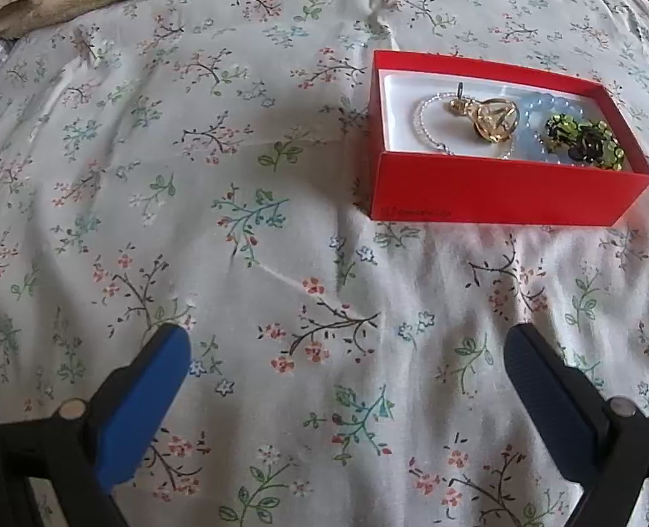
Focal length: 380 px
1. Let me know the depth of the red box at pixel x=491, y=193. Answer in cm.
19.3
2. What's the camera depth reading for the gold pendant at pixel x=491, y=117? Answer in cm.
20.4
3. Say how much deeper the floral bedspread at pixel x=249, y=177 sits than the point at x=294, y=382. Answer in cm.
5.2
4. Is the point at x=252, y=481 farther from the camera than the point at x=443, y=209?
no
